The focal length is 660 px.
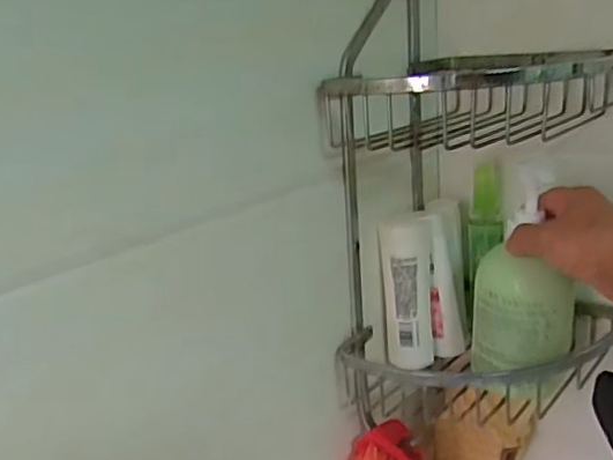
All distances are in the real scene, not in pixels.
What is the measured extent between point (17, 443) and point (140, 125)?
197mm

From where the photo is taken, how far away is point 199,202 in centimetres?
45.3

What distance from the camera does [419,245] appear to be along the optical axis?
1.944 feet

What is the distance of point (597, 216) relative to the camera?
1.474ft

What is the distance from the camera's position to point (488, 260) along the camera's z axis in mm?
543

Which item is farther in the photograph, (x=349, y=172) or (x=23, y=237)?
(x=349, y=172)

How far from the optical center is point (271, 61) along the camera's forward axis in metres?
0.48

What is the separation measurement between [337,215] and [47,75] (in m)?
0.25

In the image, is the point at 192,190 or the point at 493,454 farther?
the point at 493,454

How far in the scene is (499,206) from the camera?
23.90 inches

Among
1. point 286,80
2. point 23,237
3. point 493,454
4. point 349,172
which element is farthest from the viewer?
point 493,454

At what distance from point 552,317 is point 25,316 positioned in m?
0.38

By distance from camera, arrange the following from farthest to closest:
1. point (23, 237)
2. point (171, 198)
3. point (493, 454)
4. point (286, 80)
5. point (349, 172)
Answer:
1. point (493, 454)
2. point (349, 172)
3. point (286, 80)
4. point (171, 198)
5. point (23, 237)

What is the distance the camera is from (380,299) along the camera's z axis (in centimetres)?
61.5

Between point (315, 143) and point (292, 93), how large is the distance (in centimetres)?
4.3

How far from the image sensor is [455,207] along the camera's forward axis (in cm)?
62.5

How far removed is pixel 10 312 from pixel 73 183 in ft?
0.26

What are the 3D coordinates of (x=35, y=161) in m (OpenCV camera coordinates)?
(-0.151, -0.038, 0.373)

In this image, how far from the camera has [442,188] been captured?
678mm

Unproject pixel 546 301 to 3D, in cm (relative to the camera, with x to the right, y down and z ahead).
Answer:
(18.9, 5.6, 51.4)

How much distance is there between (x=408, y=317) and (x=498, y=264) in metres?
0.10

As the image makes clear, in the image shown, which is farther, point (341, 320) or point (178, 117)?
point (341, 320)

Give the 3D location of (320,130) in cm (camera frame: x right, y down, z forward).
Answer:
(1.1, -7.8, 51.4)
